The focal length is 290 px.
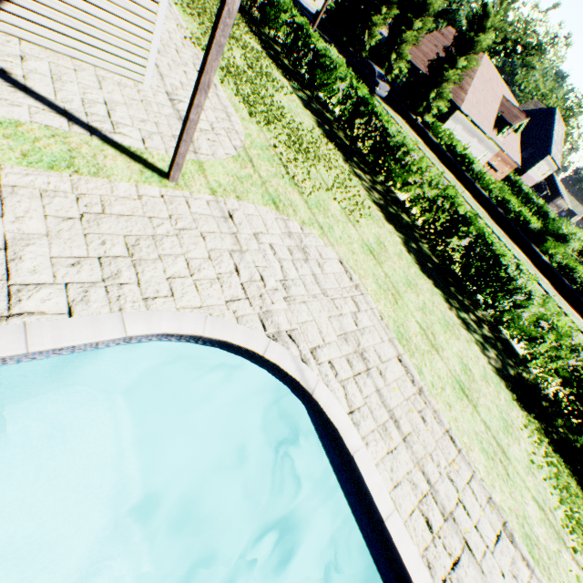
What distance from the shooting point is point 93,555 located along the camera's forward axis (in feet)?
13.8

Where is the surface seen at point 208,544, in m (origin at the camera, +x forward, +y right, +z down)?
(5.04, -1.44, 4.37)

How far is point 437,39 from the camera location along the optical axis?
3102cm

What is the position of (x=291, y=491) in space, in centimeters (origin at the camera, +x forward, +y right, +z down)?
(520, 1, 356)

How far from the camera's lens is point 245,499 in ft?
18.9

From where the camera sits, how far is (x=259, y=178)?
275 inches

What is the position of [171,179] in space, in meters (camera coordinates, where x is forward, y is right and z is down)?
(5.19, -2.13, -1.99)

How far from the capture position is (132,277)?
3.80 meters

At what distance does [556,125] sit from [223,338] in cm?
6552

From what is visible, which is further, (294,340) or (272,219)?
(272,219)

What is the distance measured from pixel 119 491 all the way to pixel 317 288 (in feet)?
15.8

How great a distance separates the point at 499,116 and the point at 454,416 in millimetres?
41786

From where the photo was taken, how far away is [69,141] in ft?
14.8

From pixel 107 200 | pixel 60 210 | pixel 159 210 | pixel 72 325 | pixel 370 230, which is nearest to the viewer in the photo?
pixel 72 325

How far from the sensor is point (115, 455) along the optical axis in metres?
4.99

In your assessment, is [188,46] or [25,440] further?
[188,46]

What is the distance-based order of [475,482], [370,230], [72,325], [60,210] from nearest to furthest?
[72,325] → [60,210] → [475,482] → [370,230]

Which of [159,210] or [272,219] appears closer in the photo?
[159,210]

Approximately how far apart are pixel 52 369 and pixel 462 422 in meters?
6.96

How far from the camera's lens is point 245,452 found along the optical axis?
20.1ft

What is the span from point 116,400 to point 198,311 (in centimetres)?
285

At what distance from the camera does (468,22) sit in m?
23.2

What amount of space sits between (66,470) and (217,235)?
441 cm
